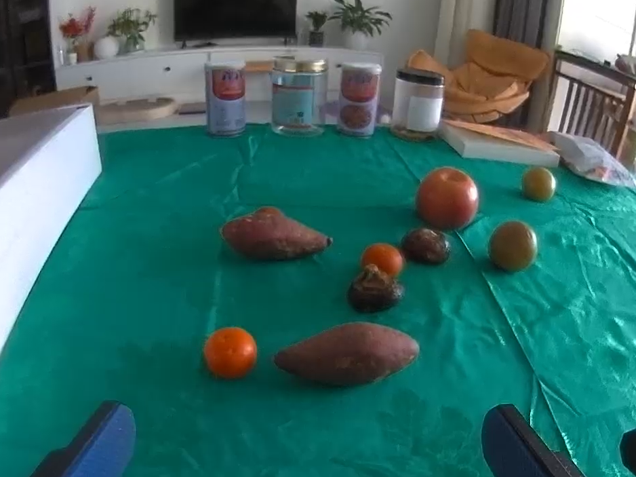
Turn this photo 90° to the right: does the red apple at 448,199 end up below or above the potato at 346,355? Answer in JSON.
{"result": "below"}
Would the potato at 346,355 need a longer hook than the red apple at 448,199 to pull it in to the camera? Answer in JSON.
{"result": "no"}
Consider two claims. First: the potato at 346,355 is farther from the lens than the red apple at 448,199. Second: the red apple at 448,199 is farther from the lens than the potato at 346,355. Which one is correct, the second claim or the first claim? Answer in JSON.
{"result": "the second claim"}
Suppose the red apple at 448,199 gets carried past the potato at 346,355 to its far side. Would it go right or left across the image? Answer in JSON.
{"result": "left"}
